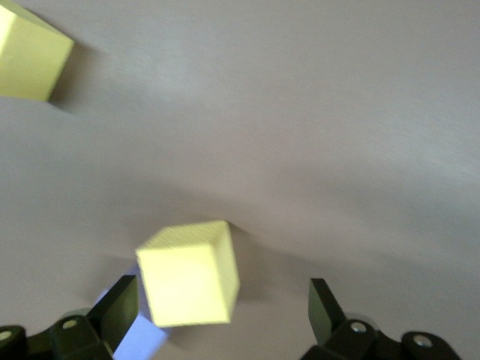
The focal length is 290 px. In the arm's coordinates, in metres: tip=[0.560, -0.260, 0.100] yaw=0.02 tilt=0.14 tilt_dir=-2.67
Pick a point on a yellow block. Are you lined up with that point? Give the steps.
Yellow block: pixel (189, 274)
Where the gripper would land: (245, 233)
Error right in the image ≈ -0.035 m
Error up in the image ≈ -0.012 m
Image right, in the arm's axes = (cos(yaw), sin(yaw)) = (cos(0.02), sin(0.02)) = (1.000, 0.020)
Image up, in the arm's axes = (-sin(yaw), cos(yaw)) = (-0.020, 1.000)
Move = error right × image right + error up × image up = -0.035 × (1.000, 0.020) + (-0.012) × (-0.020, 1.000) = (-0.035, -0.013) m
Goal = tip + move = (0.560, -0.260) + (-0.035, -0.013) = (0.525, -0.273) m
Distance to move = √((-0.035)² + (-0.013)²) = 0.037 m
Lined up (within 0.02 m)? 0.037 ≥ 0.02, so no
